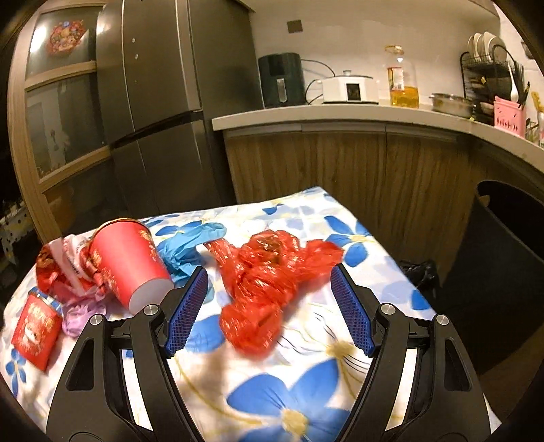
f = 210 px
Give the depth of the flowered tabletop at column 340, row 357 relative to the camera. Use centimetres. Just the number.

12.0

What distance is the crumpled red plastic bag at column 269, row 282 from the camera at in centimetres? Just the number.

14.1

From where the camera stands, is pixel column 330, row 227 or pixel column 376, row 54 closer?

pixel column 330, row 227

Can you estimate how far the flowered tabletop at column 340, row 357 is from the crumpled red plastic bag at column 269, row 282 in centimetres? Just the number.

8.0

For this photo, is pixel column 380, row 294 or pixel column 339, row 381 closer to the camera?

pixel column 339, row 381

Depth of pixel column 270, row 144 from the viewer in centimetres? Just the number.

73.0

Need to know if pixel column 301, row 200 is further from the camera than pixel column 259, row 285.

Yes.

